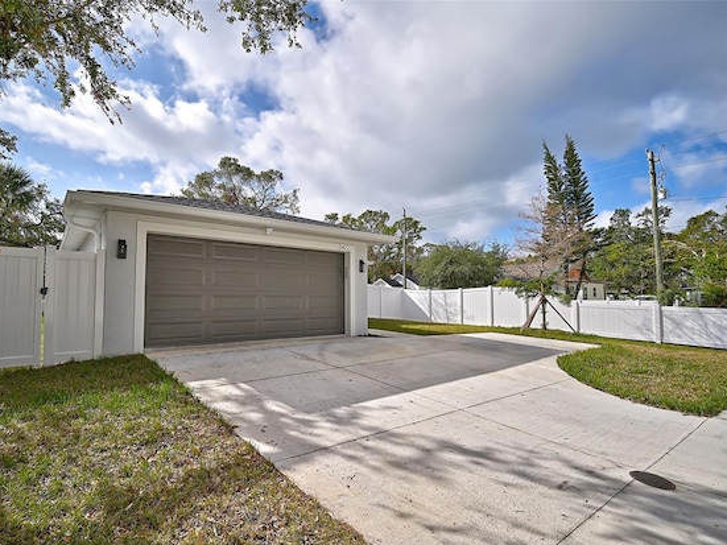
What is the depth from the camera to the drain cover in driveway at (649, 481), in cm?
239.8
